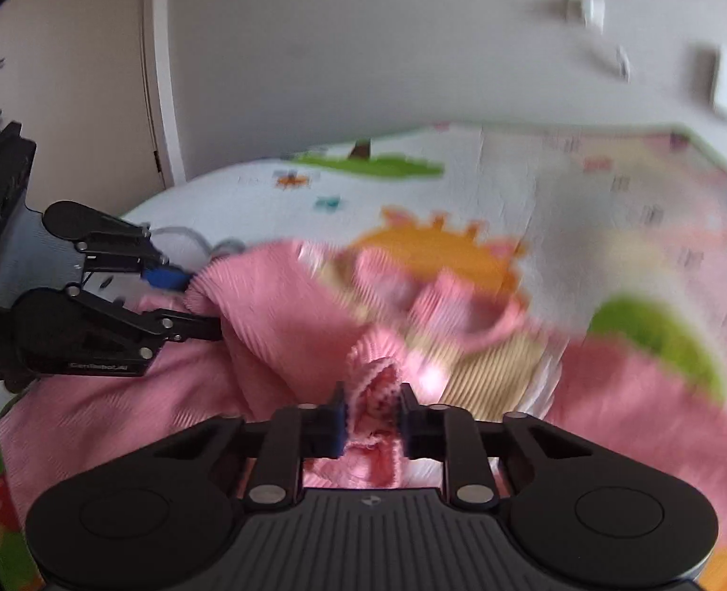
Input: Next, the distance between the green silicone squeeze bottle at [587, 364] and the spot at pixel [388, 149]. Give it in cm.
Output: No green silicone squeeze bottle visible.
